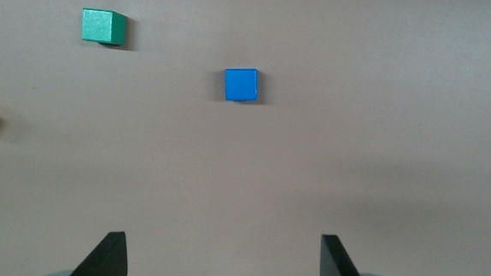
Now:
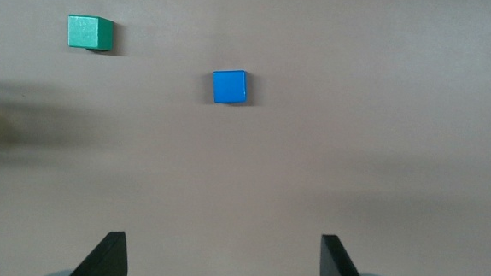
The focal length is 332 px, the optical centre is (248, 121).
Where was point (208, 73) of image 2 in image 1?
[220, 71]
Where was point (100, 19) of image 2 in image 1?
[114, 13]
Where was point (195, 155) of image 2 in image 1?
[203, 152]
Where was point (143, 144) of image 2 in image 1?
[151, 140]
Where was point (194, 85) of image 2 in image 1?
[205, 82]
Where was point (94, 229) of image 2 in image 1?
[99, 224]
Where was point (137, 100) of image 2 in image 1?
[147, 95]
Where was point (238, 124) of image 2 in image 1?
[248, 122]
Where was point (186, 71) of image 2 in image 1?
[197, 68]
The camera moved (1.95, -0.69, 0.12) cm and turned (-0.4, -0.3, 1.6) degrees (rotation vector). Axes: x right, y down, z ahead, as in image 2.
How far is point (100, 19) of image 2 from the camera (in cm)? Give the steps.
Same point in image 1: (114, 13)
Lens distortion: small
Corrected for the turn = (114, 13) rotated by (0.4, 0.3, -1.6) degrees = (113, 14)
Parallax in x = 113 - 100 = 13 px
Pixels from centre = 113 - 248 = -135 px
Depth = (focal length * move right - pixels from centre * move ahead) / parallax = (332 * 1.95 - (-135) * 0.12) / 13 = (647.4 - (-16.2)) / 13 = 663.6 / 13 = 51.0 cm
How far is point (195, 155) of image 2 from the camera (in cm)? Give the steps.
Same point in image 1: (203, 152)
Lens distortion: small
Corrected for the turn = (203, 152) rotated by (0.4, 0.3, -1.6) degrees = (206, 151)
Parallax in x = 206 - 195 = 11 px
Pixels from centre = 206 - 248 = -42 px
Depth = (focal length * move right - pixels from centre * move ahead) / parallax = (332 * 1.95 - (-42) * 0.12) / 11 = (647.4 - (-5.04)) / 11 = 652.44 / 11 = 59.3 cm
